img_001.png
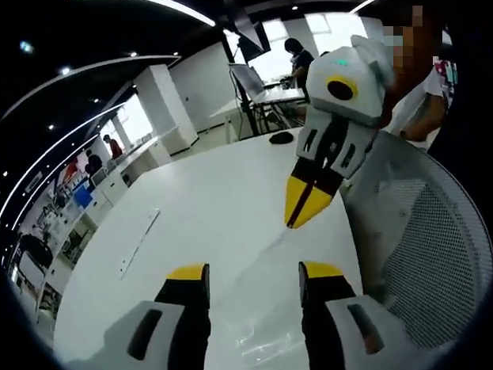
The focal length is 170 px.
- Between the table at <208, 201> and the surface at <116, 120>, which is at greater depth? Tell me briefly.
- It would be the surface at <116, 120>.
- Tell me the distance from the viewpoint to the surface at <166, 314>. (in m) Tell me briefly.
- It's 0.05 metres away.
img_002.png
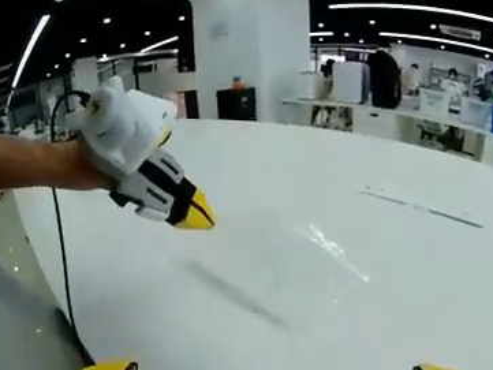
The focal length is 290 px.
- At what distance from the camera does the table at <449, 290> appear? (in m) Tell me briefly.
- Close to 0.29 metres.
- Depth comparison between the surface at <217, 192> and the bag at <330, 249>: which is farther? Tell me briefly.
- The surface at <217, 192>, I'd say.
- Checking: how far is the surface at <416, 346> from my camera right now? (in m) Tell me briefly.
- Maybe 0.23 metres.
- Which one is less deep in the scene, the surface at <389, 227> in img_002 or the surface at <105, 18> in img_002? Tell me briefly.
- Pretty sure it's the surface at <389, 227> in img_002.
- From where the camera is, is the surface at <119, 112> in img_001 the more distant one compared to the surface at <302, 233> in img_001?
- yes
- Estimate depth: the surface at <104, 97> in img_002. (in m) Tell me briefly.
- 0.20 metres from the camera.
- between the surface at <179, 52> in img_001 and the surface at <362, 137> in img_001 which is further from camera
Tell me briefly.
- The surface at <179, 52> in img_001 sits farther back.
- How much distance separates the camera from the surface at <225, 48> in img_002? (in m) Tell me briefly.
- 2.66 metres or so.
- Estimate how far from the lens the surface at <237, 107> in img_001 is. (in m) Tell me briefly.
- Its depth is about 2.10 metres.
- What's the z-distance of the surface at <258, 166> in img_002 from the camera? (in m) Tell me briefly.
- Its depth is about 0.78 metres.
